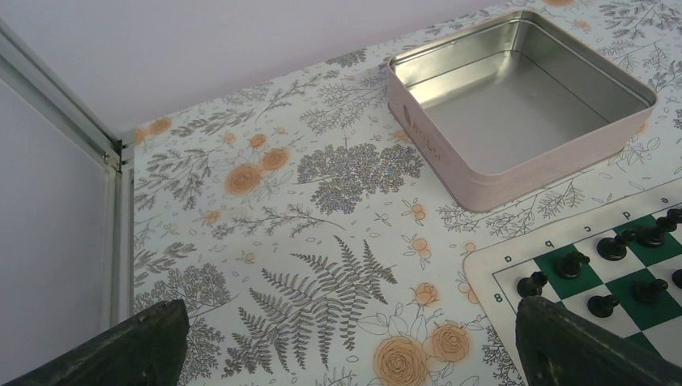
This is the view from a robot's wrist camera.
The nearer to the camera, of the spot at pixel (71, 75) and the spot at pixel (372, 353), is the spot at pixel (372, 353).
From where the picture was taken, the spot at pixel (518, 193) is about 31 cm away.
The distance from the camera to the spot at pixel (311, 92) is 44 cm.
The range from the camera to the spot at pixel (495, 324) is 26 cm.
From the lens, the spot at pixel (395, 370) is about 26 cm away.
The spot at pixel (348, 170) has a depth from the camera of 37 cm.
